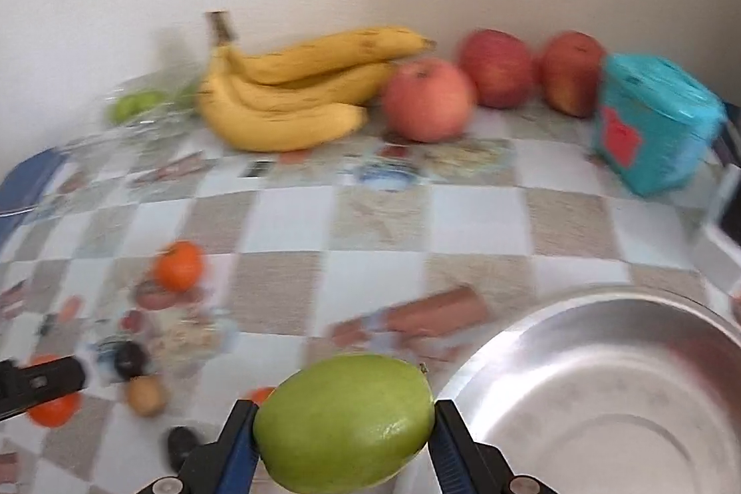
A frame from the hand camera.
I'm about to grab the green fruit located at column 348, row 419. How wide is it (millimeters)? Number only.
49
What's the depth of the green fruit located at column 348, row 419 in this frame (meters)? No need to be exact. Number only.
0.10
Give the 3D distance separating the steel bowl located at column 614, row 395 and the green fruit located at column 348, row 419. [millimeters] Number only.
161
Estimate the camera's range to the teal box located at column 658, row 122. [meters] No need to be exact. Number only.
0.18
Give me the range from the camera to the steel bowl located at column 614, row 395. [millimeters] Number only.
175
